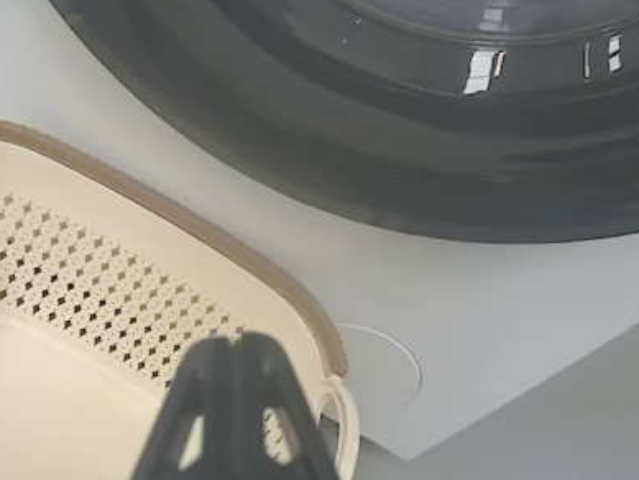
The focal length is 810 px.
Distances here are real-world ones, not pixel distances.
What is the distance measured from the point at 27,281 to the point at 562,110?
35.3 cm

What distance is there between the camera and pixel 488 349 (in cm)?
55.3

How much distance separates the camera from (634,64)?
372 mm

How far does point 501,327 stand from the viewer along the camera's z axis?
21.10 inches

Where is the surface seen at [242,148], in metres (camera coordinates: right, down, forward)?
(-0.040, -0.047, 0.413)

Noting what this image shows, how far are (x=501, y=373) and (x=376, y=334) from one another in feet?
0.299

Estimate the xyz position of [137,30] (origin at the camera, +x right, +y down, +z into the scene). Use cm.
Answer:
(-8.8, -10.1, 37.8)

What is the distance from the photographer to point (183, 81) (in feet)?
1.285

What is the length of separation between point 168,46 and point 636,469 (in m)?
0.720

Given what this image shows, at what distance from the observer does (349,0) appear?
1.266 ft

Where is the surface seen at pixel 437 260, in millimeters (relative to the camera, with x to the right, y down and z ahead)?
(72, 13, 505)

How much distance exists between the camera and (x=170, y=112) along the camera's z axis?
408 millimetres

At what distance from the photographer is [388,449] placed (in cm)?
65.0

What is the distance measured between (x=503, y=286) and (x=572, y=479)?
0.375 m

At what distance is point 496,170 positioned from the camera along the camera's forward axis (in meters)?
0.399

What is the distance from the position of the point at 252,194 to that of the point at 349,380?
7.14 inches

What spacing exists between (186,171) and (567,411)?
55.5cm

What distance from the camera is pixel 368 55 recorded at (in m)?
0.389
